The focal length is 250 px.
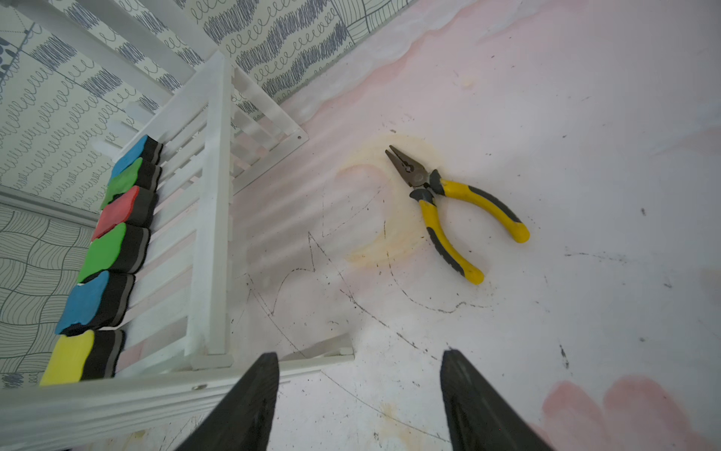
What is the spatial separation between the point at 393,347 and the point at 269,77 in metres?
0.46

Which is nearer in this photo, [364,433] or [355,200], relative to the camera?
[364,433]

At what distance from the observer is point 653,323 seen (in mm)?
150

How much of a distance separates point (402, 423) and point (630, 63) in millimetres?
323

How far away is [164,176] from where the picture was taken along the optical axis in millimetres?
249

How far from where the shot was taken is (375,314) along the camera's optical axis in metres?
0.24

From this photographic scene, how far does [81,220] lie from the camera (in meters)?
0.67

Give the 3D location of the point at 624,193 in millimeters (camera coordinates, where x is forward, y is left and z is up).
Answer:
(176, -188, 18)

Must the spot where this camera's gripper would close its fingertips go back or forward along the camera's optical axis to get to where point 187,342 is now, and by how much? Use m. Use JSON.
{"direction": "forward", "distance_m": 0.036}

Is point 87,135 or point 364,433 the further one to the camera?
point 87,135

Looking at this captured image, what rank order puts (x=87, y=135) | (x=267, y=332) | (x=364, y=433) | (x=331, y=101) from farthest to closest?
(x=87, y=135) → (x=331, y=101) → (x=267, y=332) → (x=364, y=433)

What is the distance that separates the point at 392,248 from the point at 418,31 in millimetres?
284

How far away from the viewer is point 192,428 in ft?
0.99

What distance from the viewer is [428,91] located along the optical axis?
297mm

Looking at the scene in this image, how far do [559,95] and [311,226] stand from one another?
0.909 feet

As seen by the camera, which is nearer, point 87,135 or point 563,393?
point 563,393

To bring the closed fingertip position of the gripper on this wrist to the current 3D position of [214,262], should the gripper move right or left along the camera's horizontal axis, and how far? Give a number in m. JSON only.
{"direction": "left", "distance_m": 0.084}

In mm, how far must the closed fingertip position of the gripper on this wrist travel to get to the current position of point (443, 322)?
134

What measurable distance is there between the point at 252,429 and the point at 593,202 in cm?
24.2

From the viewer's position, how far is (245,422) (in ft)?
0.24

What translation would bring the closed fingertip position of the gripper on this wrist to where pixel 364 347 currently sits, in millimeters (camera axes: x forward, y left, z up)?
(137, -6, -58)

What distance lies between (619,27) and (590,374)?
262 mm

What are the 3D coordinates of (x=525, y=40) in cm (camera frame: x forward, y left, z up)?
(25.6, -17.2, 17.1)

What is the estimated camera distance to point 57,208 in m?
0.63

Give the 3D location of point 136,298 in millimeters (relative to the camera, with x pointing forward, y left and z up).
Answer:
(197, 172, -57)

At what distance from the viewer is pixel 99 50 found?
25.8 centimetres

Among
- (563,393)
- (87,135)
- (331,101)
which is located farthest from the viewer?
(87,135)
